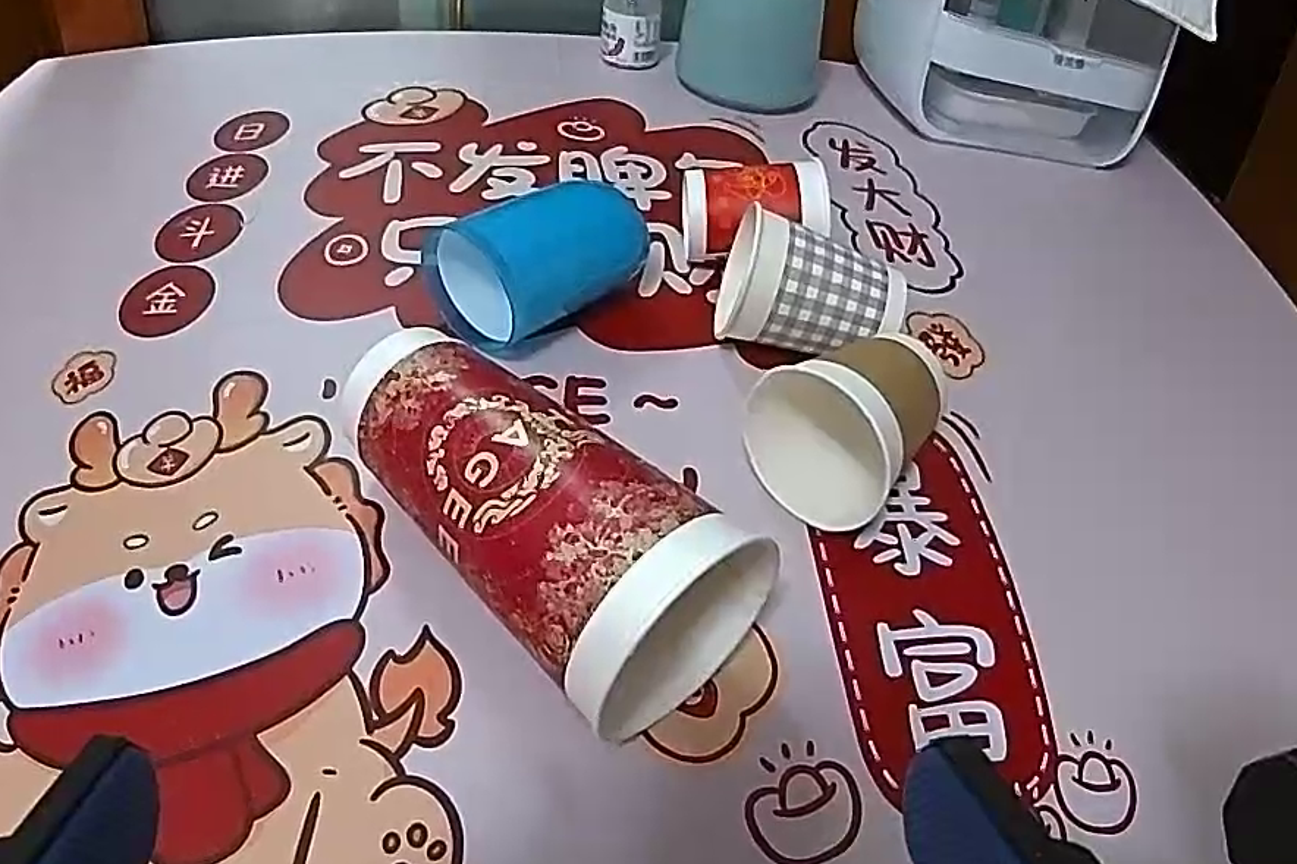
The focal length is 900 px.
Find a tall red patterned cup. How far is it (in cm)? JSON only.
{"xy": [552, 533], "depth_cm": 28.7}
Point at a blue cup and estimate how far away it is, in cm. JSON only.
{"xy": [537, 269], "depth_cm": 42.0}
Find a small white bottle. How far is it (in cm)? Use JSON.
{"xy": [633, 12], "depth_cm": 65.7}
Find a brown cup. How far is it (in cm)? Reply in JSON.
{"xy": [845, 430], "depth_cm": 35.9}
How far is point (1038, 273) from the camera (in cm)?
53.3
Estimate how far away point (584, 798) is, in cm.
30.4
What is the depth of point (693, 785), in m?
0.308
